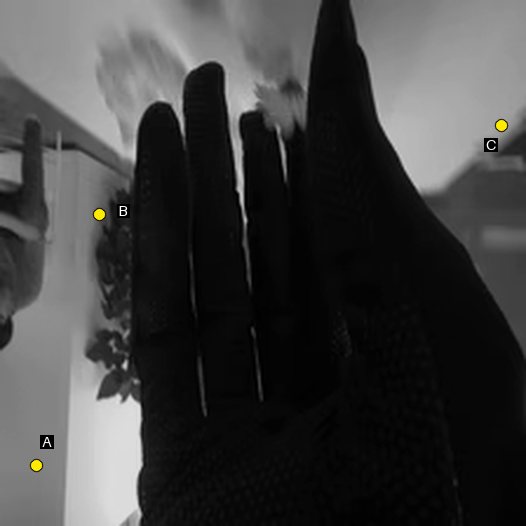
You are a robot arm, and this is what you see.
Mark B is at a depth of 2.56 meters.
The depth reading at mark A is 2.32 meters.
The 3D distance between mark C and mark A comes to 3.24 meters.
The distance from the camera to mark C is 0.18 meters.
